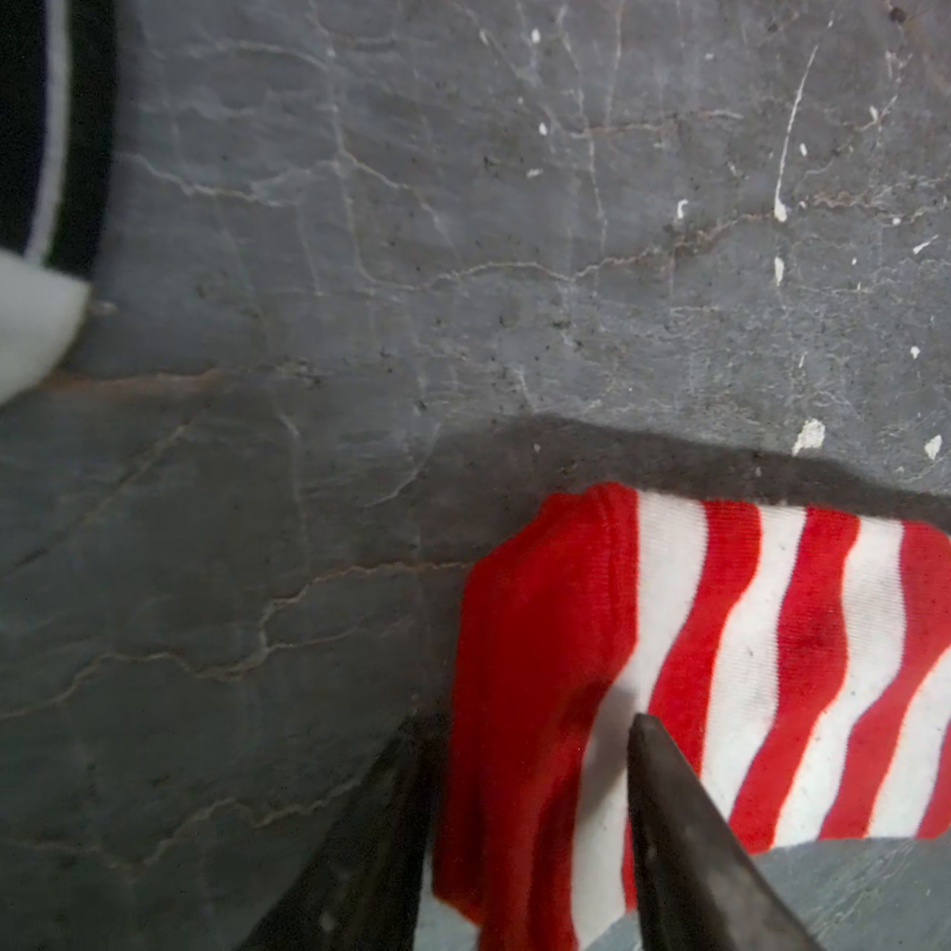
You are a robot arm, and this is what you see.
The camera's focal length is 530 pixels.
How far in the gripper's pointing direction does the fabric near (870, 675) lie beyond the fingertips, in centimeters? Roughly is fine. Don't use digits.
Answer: Two centimetres.
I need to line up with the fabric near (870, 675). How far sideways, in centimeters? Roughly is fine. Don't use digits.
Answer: Right seven centimetres.
